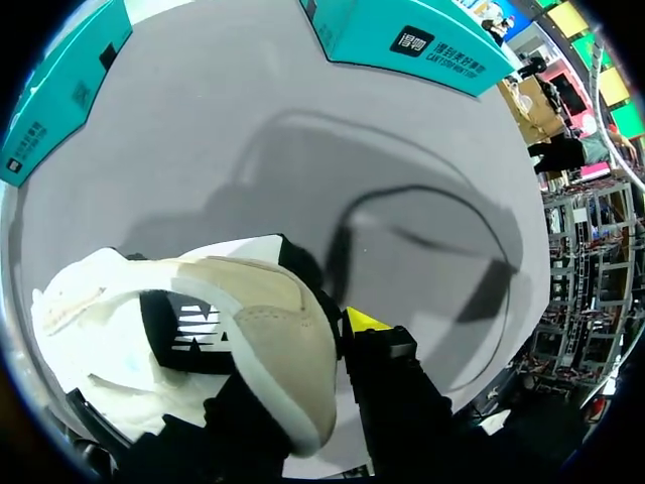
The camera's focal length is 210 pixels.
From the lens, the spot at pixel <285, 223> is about 0.197 meters away.
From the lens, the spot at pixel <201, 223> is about 0.176 meters away.
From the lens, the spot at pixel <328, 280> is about 0.202 meters away.
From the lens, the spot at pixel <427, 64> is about 0.240 meters away.
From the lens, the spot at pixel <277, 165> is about 0.201 meters away.
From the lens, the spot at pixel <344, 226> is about 0.212 meters away.
